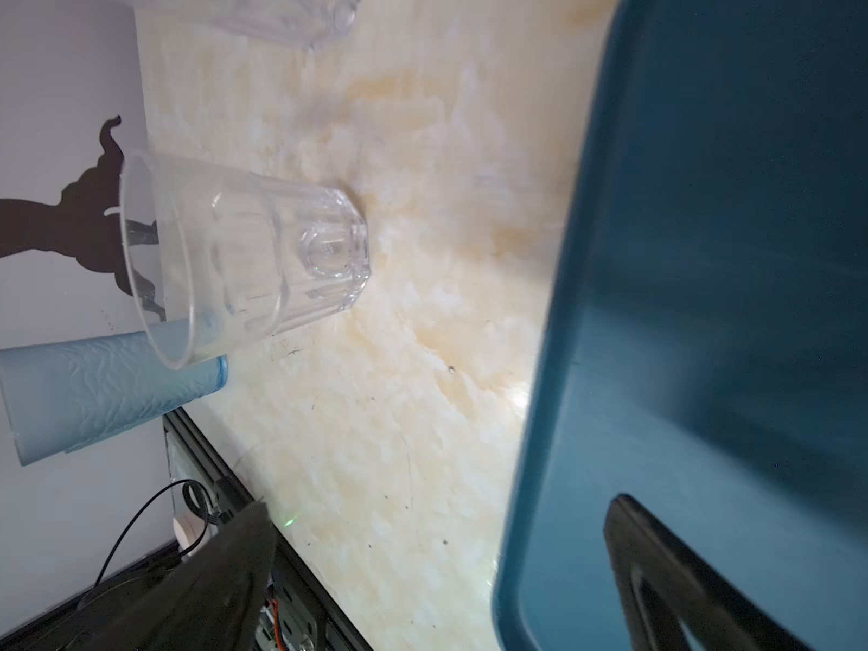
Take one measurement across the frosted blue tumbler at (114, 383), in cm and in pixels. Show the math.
Actual span ≈ 7.5 cm
Endpoints: (103, 336), (126, 430)
Span in pixels = √((126 - 103)² + (430 - 336)²) = 97 px
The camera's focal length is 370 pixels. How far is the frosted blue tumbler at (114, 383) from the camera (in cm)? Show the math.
Depth = focal length · actual span / span in pixels = 370 · 7.5 / 97 = 28.6 cm
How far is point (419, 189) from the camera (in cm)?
16.8
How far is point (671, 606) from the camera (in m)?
0.077
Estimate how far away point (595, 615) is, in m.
0.145
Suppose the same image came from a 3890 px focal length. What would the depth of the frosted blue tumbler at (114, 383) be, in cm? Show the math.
Depth = focal length · actual span / span in pixels = 3890 · 7.5 / 97 = 300.8 cm
